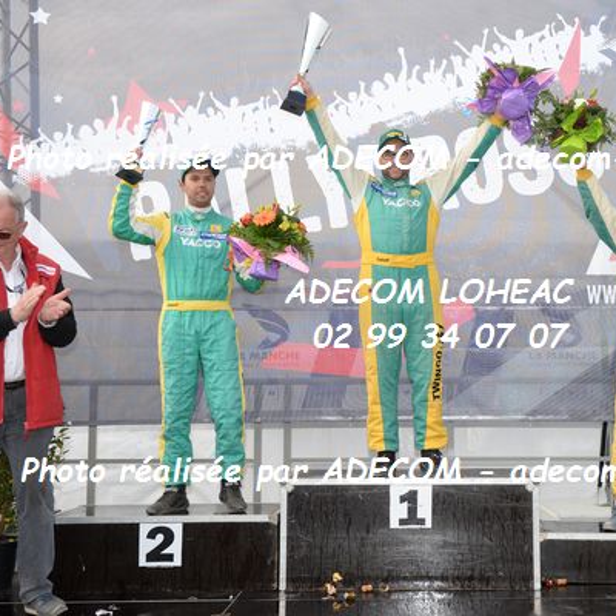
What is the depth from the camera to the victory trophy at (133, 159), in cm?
475.0
